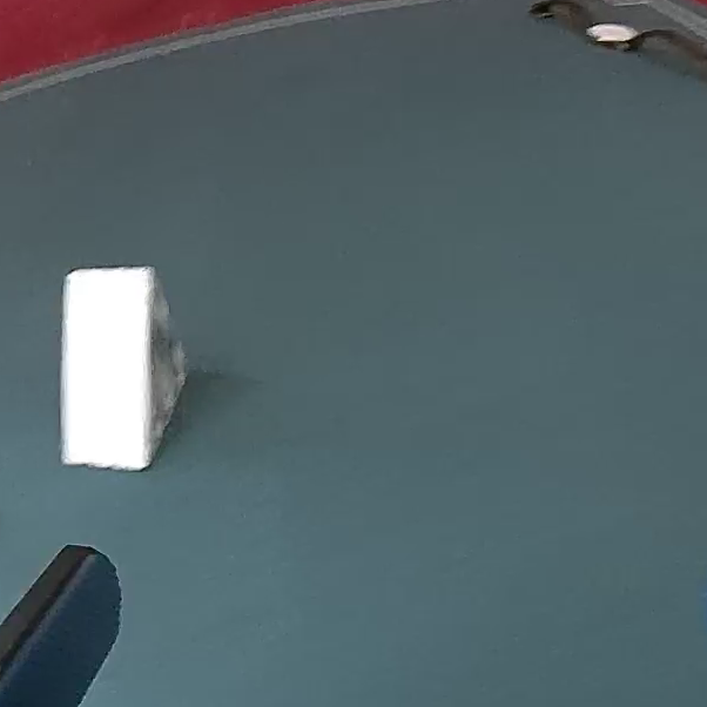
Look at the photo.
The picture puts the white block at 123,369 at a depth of 0.197 meters.
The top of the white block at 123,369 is 0.039 meters above the tabletop.
